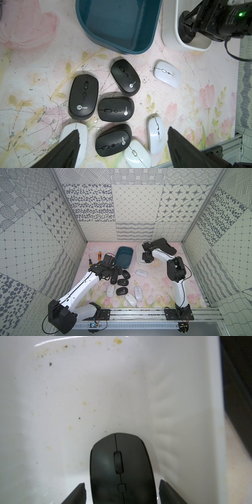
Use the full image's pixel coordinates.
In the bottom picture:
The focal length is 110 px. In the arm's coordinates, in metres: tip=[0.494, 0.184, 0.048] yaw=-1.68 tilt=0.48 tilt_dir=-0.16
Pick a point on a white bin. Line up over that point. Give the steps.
White bin: pixel (54, 401)
Spot straight below the gripper: (122, 488)
Gap right in the picture ≈ -0.072 m
Gap up in the picture ≈ 0.077 m
Picture right, in the arm's axes = (cos(yaw), sin(yaw)) = (cos(-1.68), sin(-1.68)) = (-0.109, -0.994)
Picture up, in the arm's axes = (-sin(yaw), cos(yaw)) = (0.994, -0.109)
Move = gap right × picture right + gap up × picture up = -0.072 × (-0.109, -0.994) + 0.077 × (0.994, -0.109) = (0.084, 0.063) m
Goal = tip + move = (0.494, 0.184) + (0.084, 0.063) = (0.578, 0.247) m
Length of the move = √(0.084² + 0.063²) = 0.105 m
Lined up before moving (within 0.02 m)? 0.105 ≥ 0.02, so no
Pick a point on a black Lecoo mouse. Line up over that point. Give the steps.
Black Lecoo mouse: pixel (122, 466)
Spot straight below the gripper: (122, 488)
Gap right in the picture ≈ 0.000 m
Gap up in the picture ≈ 0.018 m
Picture right, in the arm's axes = (cos(yaw), sin(yaw)) = (cos(-1.68), sin(-1.68)) = (-0.109, -0.994)
Picture up, in the arm's axes = (-sin(yaw), cos(yaw)) = (0.994, -0.109)
Move = gap right × picture right + gap up × picture up = 0.000 × (-0.109, -0.994) + 0.018 × (0.994, -0.109) = (0.018, -0.002) m
Goal = tip + move = (0.494, 0.184) + (0.018, -0.002) = (0.512, 0.182) m
Length of the move = √(0.018² + (-0.002)²) = 0.018 m
Lined up before moving (within 0.02 m)? 0.018 < 0.02, so yes
